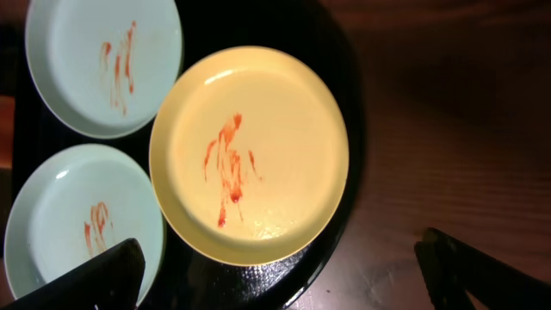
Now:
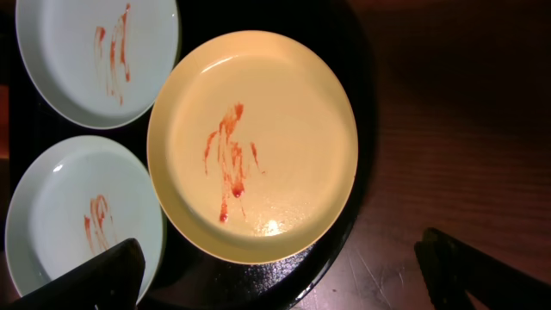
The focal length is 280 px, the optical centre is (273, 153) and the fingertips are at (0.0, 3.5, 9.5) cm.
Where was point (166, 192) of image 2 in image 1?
[167, 198]
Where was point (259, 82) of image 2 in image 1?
[257, 94]
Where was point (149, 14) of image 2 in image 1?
[153, 31]
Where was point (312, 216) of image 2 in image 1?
[306, 220]
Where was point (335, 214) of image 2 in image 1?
[327, 217]
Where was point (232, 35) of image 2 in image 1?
[232, 50]
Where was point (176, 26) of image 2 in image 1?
[179, 42]
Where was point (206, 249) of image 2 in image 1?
[205, 252]
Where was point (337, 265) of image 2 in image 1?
[330, 266]
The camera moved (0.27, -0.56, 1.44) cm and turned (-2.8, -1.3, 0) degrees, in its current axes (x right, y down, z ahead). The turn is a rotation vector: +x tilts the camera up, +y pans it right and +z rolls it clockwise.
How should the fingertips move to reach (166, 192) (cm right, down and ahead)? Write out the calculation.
Match in image 1: (167, 198)
Lens distortion: small
Corrected for the turn = (167, 198) rotated by (2.8, 1.3, 0) degrees = (175, 184)
Disparity in x = 175 - 166 = 9 px, too small to triangulate
Depth by eye ≈ 25.0 cm
Right of the camera = (x - centre x) · depth / focal length = (166 - 273) · 25.0 / 280 = -9.6 cm
Down from the camera = (y - centre y) · depth / focal length = (192 - 153) · 25.0 / 280 = 3.5 cm
Offset = (right, down, depth) - fingertips = (-9.6, 3.5, 25.0) - (0.0, 3.5, 9.5) = (-9.6, 0.0, 15.5) cm
Between the fingers? no
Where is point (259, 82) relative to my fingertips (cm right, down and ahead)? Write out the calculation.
Match in image 1: (257, 94)
Lens distortion: small
Corrected for the turn = (257, 94) rotated by (2.8, 1.3, 0) degrees = (263, 80)
Disparity in x = 263 - 259 = 4 px, too small to triangulate
Depth by eye ≈ 22.8 cm
Right of the camera = (x - centre x) · depth / focal length = (259 - 273) · 22.8 / 280 = -1.1 cm
Down from the camera = (y - centre y) · depth / focal length = (82 - 153) · 22.8 / 280 = -5.8 cm
Offset = (right, down, depth) - fingertips = (-1.1, -5.8, 22.8) - (0.0, 3.5, 9.5) = (-1.1, -9.3, 13.3) cm
Between the fingers? no
